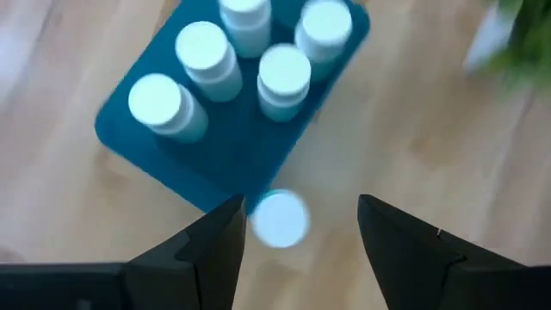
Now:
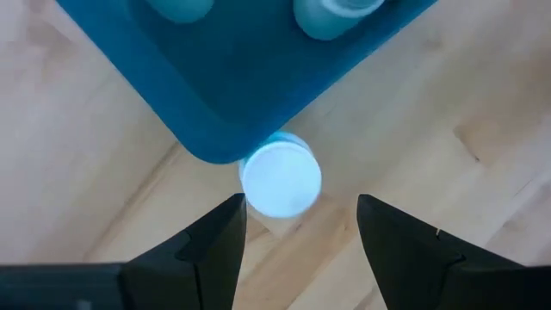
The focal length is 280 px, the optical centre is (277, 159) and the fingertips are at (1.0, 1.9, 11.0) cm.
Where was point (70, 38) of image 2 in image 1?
[124, 175]
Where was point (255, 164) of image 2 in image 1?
[263, 214]
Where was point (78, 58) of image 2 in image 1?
[132, 186]
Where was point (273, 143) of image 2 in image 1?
[269, 196]
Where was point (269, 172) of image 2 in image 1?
[273, 216]
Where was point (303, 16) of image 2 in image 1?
[269, 113]
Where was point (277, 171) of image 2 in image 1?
[279, 214]
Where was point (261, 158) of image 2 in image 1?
[265, 208]
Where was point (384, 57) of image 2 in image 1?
[333, 117]
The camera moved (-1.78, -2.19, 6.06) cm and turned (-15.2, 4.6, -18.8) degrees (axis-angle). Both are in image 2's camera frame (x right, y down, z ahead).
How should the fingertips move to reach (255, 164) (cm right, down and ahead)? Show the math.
Same point in image 1: (263, 214)
Lens distortion: small
Without the rotation = (263, 214) rotated by (15.2, -4.6, 18.8) degrees = (236, 129)
Parallax in y = 129 − 164 = -35 px
Pixels from centre = 129 − 159 = -30 px
Depth = (focal length × move down − pixels from centre × move ahead) ÷ parallax = (280 × (-2.19) − (-30) × 6.06) ÷ (-35) = (-613.2 − (-181.8)) ÷ (-35) = -431.4 ÷ (-35) = 12.3 cm
Right of the camera = (x − centre x) × depth ÷ focal length = (255 − 277) × 12.3 ÷ 280 = -1.0 cm
Down from the camera = (y − centre y) × depth ÷ focal length = (164 − 159) × 12.3 ÷ 280 = 0.2 cm
From the fingertips = (right, down, depth) − fingertips = (-1.0, 0.2, 12.3) − (1.0, 1.9, 11.0) = (-2.0, -1.7, 1.3) cm
If I closed now, would that point be between the fingertips? no
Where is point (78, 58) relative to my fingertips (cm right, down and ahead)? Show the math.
Same point in image 1: (132, 186)
Lens distortion: small
Without the rotation = (132, 186) rotated by (15.2, -4.6, 18.8) degrees = (109, 55)
Parallax in x = 109 − 78 = 31 px
Pixels from centre = 109 − 277 = -168 px
Depth = (focal length × move right − pixels from centre × move ahead) ÷ parallax = (280 × (-1.78) − (-168) × 6.06) ÷ 31 = (-498.4 − (-1018.08)) ÷ 31 = 519.68 ÷ 31 = 16.8 cm
Right of the camera ≈ -12.1 cm
Down from the camera ≈ -6.2 cm
From the fingertips = (right, down, depth) − fingertips = (-12.1, -6.2, 16.8) − (1.0, 1.9, 11.0) = (-13.1, -8.1, 5.8) cm
If I closed now, would that point be between the fingertips? no
